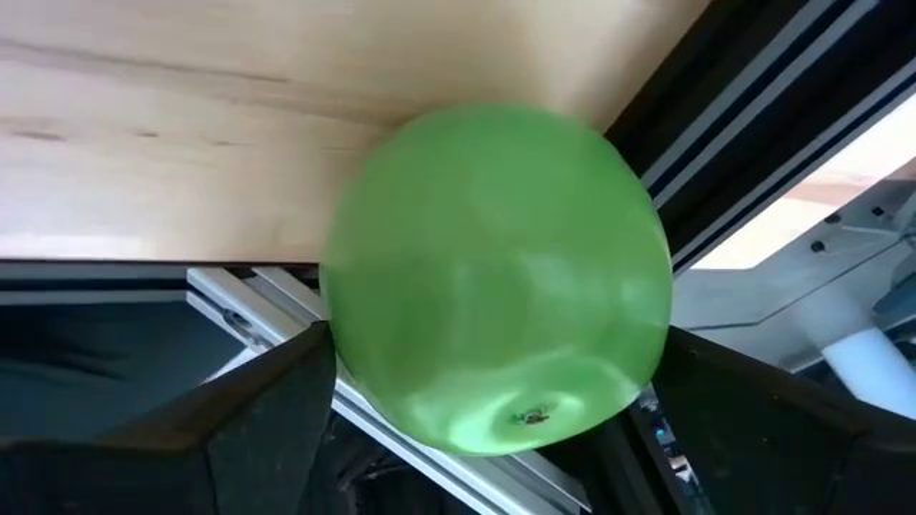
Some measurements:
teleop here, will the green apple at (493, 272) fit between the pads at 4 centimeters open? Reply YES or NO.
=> NO
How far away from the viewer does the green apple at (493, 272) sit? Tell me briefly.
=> Measured from the camera, the green apple at (493, 272) is 7.8 centimeters away.
